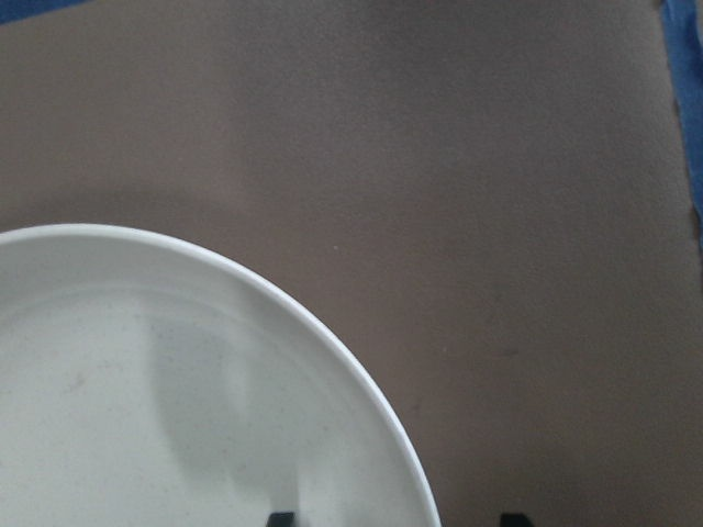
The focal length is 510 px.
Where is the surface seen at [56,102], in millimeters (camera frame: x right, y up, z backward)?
(-98, 53, -167)

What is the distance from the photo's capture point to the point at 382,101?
0.15 m

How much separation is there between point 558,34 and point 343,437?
13.3cm

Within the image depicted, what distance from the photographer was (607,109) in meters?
0.15

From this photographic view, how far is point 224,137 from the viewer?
0.529 feet

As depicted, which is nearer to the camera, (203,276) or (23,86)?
(203,276)

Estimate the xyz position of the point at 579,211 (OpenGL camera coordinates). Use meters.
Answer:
(0.067, 0.015, -0.149)

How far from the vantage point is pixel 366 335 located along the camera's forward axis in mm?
159

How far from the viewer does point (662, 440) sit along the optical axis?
15.0 centimetres

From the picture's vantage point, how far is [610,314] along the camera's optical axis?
0.492 feet

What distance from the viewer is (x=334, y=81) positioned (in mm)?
156

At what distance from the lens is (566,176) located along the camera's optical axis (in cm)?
14.9

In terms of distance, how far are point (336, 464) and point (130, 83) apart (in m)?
0.14

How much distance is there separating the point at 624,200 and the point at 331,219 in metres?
0.09

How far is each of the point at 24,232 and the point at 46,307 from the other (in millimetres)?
30

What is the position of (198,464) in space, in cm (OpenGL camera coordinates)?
(-4.8, -6.4, -15.9)

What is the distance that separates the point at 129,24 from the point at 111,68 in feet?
0.05

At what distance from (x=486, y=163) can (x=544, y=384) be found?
0.07m

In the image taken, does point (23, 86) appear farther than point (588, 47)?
Yes

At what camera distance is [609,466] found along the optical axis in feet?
0.50
